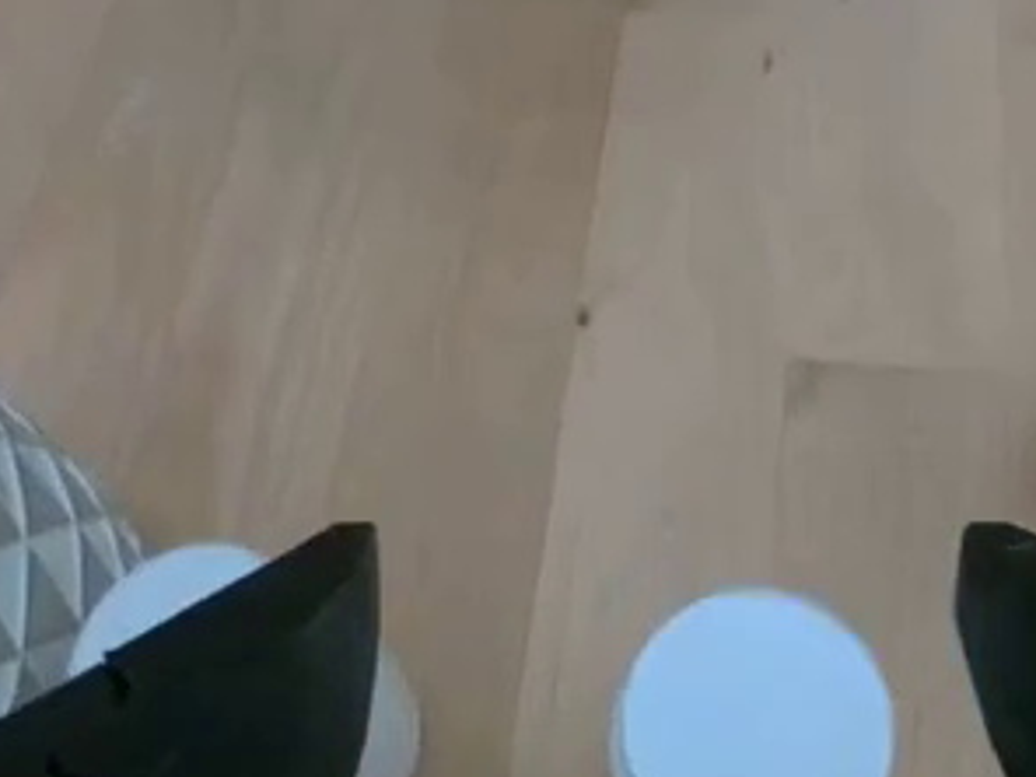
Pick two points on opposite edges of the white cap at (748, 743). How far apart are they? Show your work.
Physical span ≈ 3.7 cm
Edges: (614, 743), (890, 743)
Span in the image = 890 - 614 = 276 px
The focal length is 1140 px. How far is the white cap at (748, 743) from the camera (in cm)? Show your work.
Distance from the camera = focal length * physical span / span in the image = 1140 * 3.7 / 276 = 15.3 cm
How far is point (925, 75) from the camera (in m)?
0.298
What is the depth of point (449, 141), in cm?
29.9
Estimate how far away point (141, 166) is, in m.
0.302
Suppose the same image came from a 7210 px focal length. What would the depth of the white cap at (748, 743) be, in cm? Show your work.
Distance from the camera = focal length * physical span / span in the image = 7210 * 3.7 / 276 = 96.7 cm
